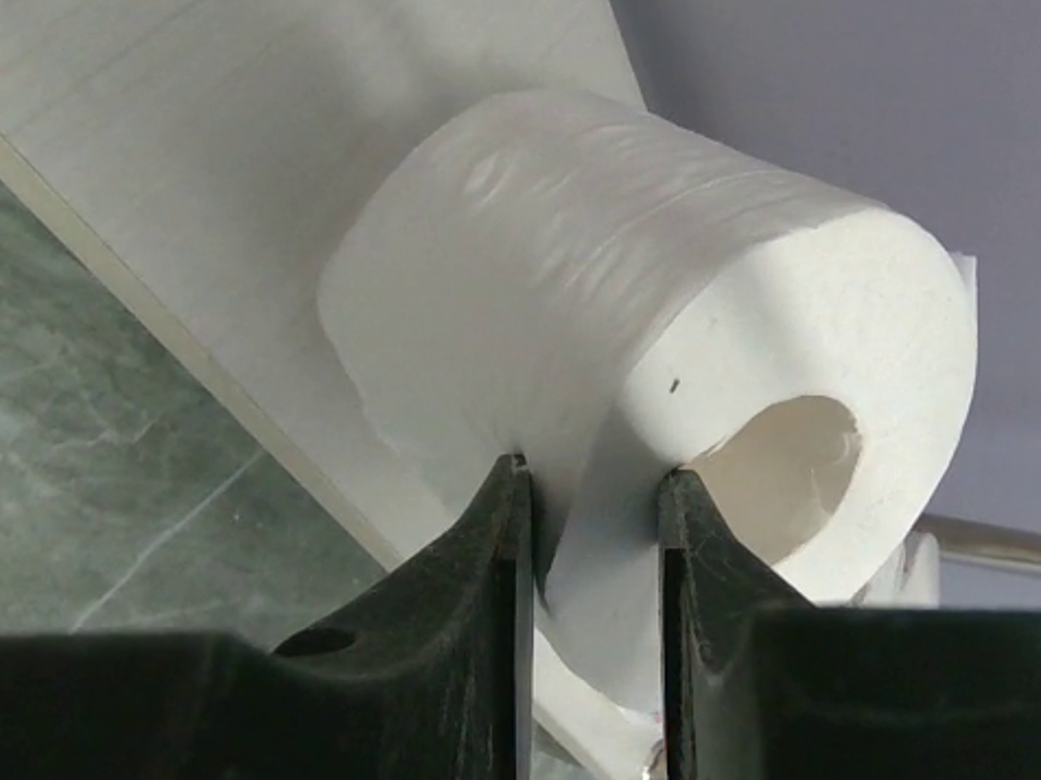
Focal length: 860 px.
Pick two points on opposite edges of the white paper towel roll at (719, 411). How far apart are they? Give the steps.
Real size ≈ 13.3 cm
Edge pixels: (472, 108), (860, 585)
Size in pixels = √((860 − 472)² + (585 − 108)²) = 615 px
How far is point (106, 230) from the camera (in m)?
0.172
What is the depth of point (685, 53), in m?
0.353
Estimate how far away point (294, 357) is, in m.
0.213
